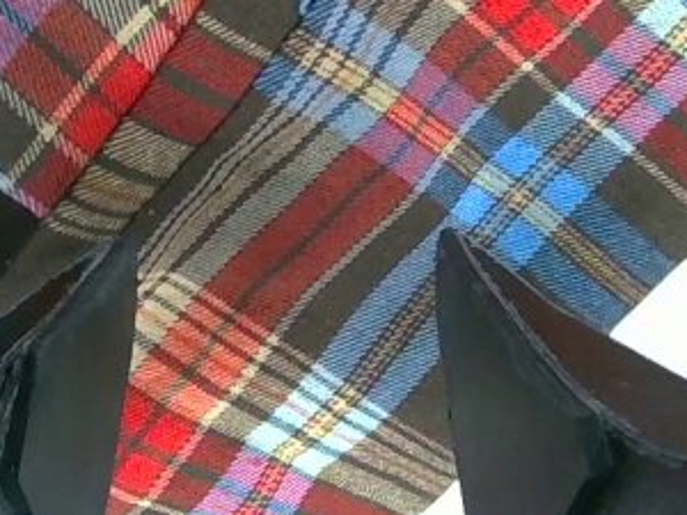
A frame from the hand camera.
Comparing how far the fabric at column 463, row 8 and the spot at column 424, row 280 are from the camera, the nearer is the fabric at column 463, row 8.
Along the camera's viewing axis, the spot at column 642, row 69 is 172 mm out.
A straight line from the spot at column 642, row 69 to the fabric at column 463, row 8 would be 40 mm long.
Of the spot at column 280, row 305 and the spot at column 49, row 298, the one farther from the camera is the spot at column 280, row 305.
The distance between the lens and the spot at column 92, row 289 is 117 mm.
